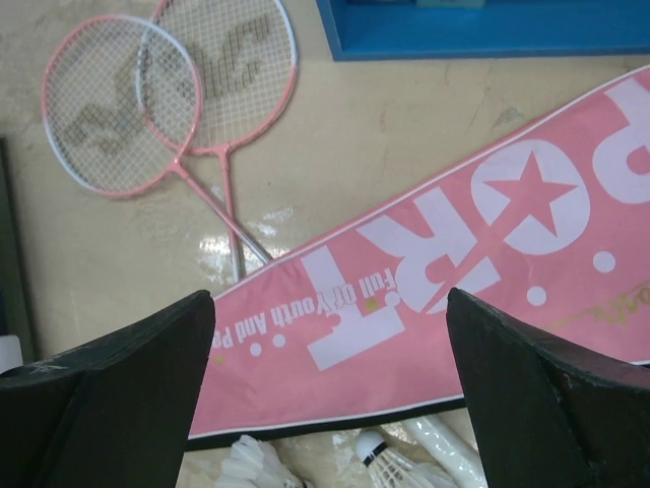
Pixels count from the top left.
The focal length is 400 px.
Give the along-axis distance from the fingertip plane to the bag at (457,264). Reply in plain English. Only counting the approach direction, the bag at (457,264) is forward of the fingertip plane by 12.4cm.
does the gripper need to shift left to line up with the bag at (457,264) no
